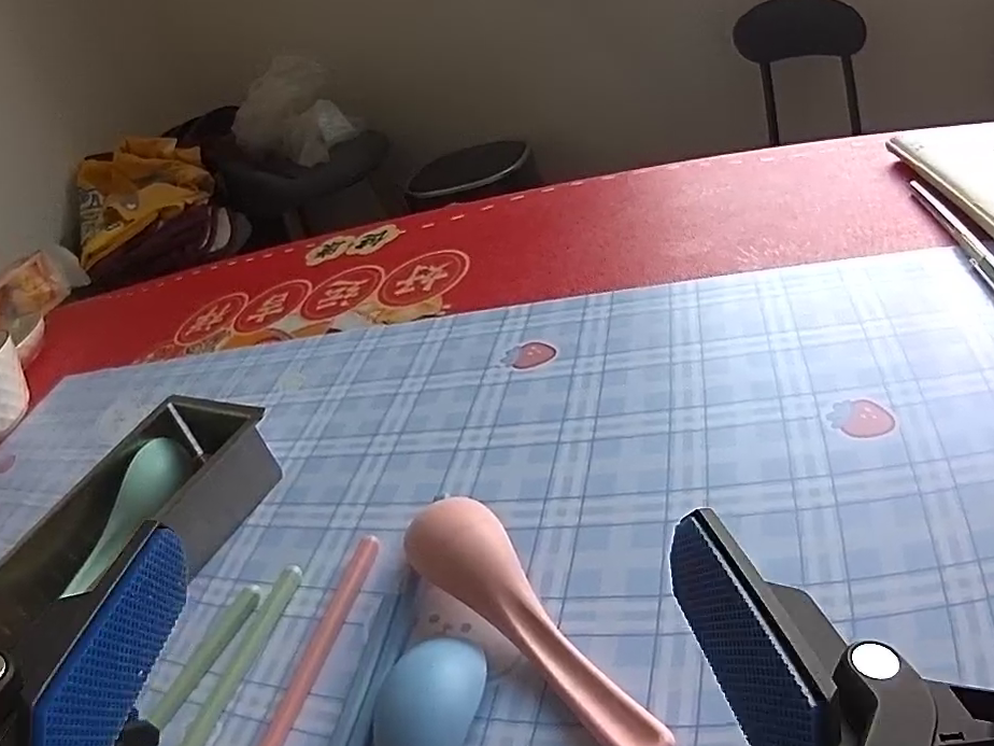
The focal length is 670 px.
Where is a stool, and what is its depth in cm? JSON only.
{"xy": [484, 170], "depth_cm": 114.3}
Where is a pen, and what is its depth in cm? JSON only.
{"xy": [985, 267], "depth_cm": 25.9}
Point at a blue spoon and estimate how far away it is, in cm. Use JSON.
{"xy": [430, 694], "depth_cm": 18.9}
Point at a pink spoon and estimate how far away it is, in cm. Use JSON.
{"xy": [460, 549], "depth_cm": 23.3}
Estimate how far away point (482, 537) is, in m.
0.233
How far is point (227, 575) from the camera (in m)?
0.296
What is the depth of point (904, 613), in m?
0.160
